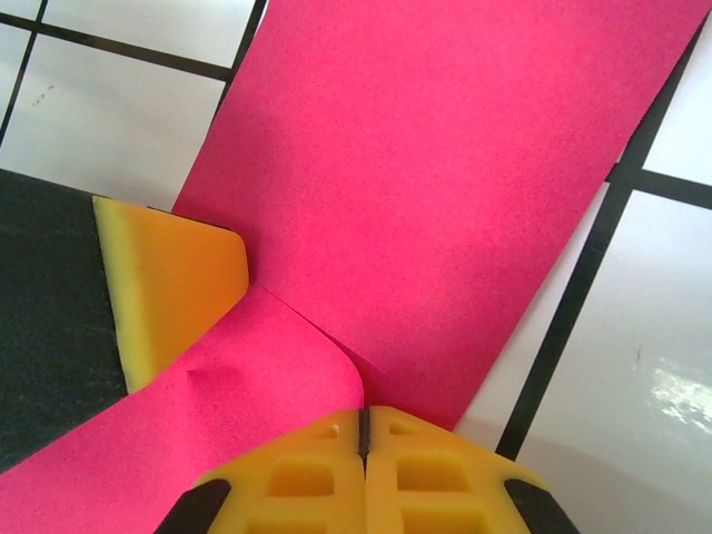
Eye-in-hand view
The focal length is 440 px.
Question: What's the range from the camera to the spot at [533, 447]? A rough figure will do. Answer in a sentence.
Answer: That's 83 mm.

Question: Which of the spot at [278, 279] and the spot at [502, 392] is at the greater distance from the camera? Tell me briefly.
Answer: Looks like the spot at [278, 279].

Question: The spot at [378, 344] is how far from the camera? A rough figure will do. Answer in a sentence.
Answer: The camera is 96 mm from the spot at [378, 344].

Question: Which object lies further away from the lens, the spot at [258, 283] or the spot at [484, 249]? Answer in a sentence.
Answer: I'd go with the spot at [258, 283].

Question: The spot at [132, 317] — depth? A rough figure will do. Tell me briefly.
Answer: 77 mm or so.

